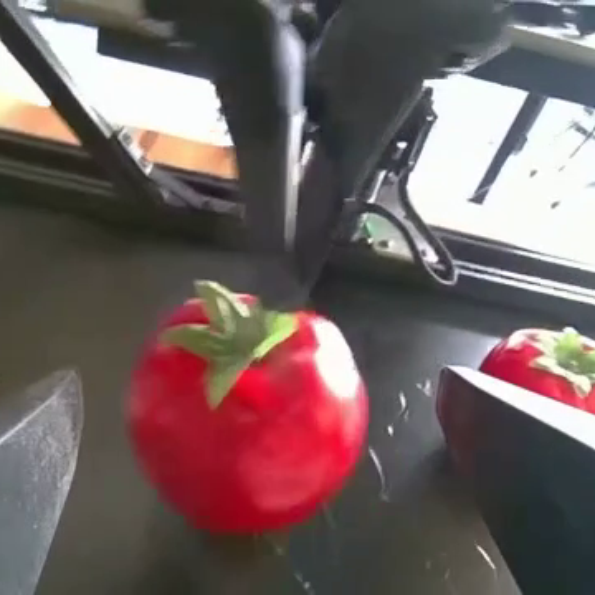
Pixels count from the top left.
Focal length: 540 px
**Give the straight-line distance between the red fruit seen at x=248, y=397 and the tool tip. [m]**
0.028

